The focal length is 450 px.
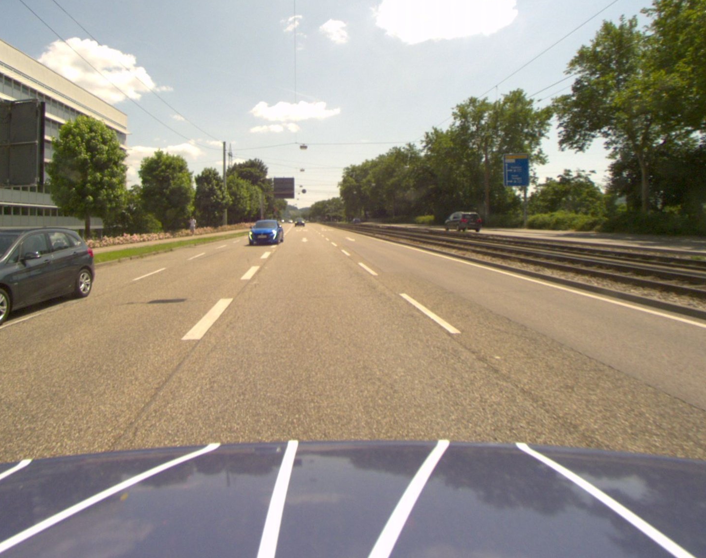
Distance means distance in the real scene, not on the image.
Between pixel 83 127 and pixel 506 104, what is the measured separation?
49483 millimetres

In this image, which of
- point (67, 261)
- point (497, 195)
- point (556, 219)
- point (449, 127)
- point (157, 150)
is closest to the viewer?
point (67, 261)

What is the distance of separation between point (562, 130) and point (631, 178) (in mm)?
8288

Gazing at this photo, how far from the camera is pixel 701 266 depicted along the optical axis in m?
14.2

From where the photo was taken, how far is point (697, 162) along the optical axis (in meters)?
31.4

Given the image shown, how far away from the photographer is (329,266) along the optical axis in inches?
588

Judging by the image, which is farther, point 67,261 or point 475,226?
point 475,226

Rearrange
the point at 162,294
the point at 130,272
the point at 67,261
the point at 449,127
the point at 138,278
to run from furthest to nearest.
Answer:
the point at 449,127
the point at 130,272
the point at 138,278
the point at 162,294
the point at 67,261

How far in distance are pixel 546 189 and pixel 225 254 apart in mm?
46394

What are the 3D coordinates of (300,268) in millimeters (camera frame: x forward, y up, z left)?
(14488, 390, 1784)

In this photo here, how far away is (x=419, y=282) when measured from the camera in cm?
1125

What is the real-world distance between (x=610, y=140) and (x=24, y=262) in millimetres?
42056

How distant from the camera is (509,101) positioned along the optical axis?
55.6 meters

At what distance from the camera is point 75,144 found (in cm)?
2341

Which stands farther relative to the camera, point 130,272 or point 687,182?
point 687,182

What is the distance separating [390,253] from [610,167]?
2879cm

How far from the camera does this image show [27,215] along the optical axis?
5576cm

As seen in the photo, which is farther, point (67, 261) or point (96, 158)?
point (96, 158)

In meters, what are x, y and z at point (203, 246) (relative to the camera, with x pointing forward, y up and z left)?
(26.92, 2.05, 9.50)

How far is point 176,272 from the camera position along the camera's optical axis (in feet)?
46.9

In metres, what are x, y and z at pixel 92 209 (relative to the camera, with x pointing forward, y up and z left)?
(24.51, 4.06, 15.69)

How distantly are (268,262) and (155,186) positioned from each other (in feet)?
81.7

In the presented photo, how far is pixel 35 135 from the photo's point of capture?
1276 centimetres
